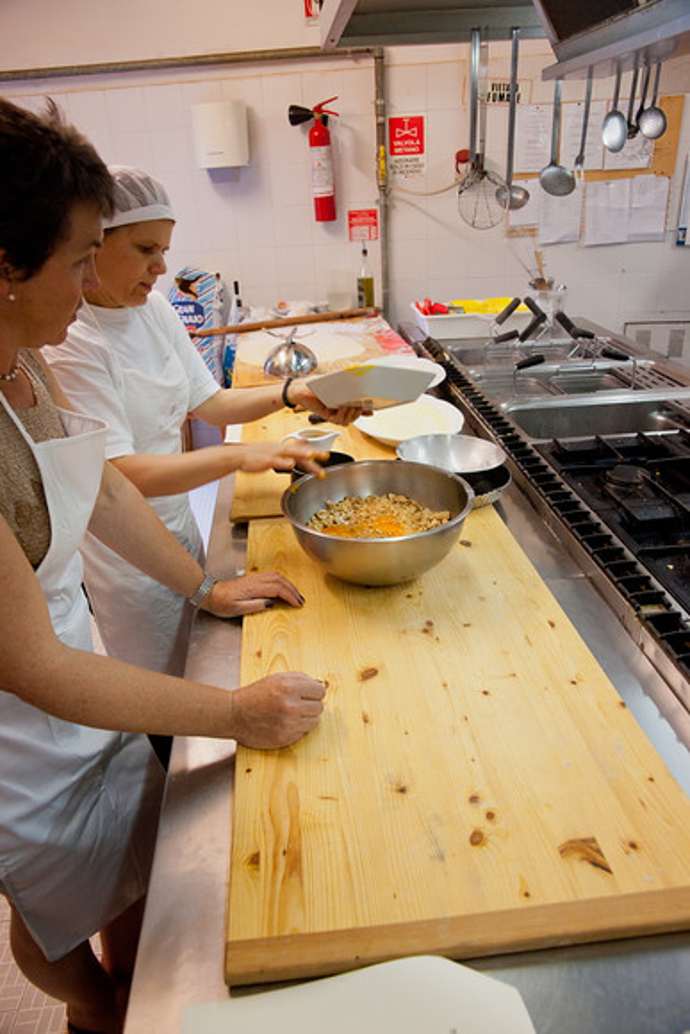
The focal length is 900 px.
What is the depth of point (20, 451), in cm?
148.4
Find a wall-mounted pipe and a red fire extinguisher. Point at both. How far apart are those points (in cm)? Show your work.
Wall-mounted pipe: at (382, 173), depth ~ 361.2 cm
Red fire extinguisher: at (321, 164), depth ~ 355.6 cm
Offset across the image ~ 24.3 cm
Depth offset = 361.2 - 355.6 = 5.6 cm
Straight-line distance = sqrt(offset across the image**2 + depth offset**2) = sqrt(24.3**2 + 5.6**2) = 24.9 cm
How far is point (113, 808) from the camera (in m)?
1.679
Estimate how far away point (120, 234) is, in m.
1.826
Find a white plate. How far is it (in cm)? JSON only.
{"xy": [371, 385], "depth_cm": 189.1}
